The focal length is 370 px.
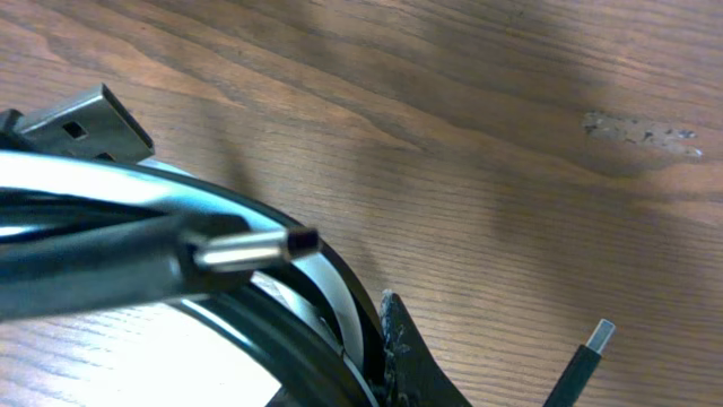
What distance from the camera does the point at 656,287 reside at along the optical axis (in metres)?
0.227

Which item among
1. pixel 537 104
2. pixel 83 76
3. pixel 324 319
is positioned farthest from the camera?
pixel 537 104

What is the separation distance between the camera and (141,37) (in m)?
0.199

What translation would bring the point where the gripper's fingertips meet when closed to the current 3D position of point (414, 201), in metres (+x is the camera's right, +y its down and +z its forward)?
(0.032, -0.035, 0.117)

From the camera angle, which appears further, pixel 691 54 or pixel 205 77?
pixel 691 54

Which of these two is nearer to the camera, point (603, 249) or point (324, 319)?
point (324, 319)

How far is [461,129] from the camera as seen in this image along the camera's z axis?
0.710 ft

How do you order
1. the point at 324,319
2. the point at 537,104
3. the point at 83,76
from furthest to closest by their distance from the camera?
the point at 537,104 → the point at 83,76 → the point at 324,319

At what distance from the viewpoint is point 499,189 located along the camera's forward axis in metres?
0.218

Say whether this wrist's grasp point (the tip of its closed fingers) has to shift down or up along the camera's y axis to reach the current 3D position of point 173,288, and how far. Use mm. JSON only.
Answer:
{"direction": "up", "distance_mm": 24}

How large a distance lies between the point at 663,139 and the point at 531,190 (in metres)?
0.096

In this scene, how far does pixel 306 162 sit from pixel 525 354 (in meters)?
0.172

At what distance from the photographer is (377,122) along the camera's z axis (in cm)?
21.1

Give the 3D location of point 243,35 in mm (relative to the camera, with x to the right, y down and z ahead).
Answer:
(-64, -93, 205)

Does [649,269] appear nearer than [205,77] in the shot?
No

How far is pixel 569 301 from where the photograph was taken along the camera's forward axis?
0.724 ft

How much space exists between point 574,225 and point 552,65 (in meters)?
0.099

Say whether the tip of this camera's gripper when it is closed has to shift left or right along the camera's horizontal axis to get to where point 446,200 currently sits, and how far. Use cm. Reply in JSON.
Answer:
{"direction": "right", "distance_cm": 5.2}

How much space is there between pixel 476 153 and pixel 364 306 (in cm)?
16.5

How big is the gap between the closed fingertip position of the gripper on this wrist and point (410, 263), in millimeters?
120

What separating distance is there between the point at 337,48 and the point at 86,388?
0.228 meters

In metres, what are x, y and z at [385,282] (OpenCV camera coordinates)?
(0.016, 0.046, 0.209)

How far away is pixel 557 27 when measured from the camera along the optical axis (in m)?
0.225

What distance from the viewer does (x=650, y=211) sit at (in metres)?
0.228

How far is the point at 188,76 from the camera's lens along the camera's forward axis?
0.201 metres

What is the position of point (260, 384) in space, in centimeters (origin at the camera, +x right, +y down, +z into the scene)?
(-5.4, 10.0, 20.0)

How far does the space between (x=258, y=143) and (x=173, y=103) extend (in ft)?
0.165
